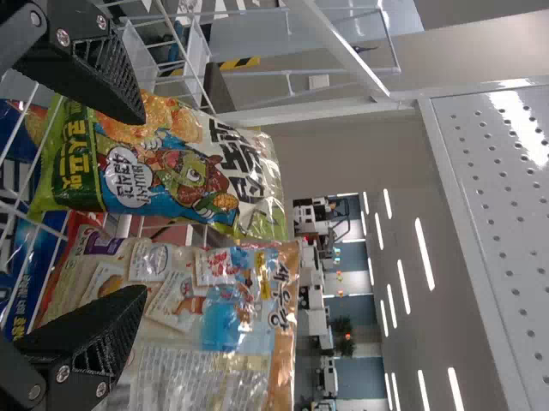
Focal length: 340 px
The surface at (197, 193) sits 29.9 centimeters from the camera.
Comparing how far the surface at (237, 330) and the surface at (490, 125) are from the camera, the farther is the surface at (490, 125).
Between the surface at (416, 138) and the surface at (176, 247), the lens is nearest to the surface at (176, 247).
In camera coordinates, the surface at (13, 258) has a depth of 27.8 centimeters.
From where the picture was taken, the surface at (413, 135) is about 185.1 centimeters away.
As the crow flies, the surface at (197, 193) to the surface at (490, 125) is 30.9 centimeters.
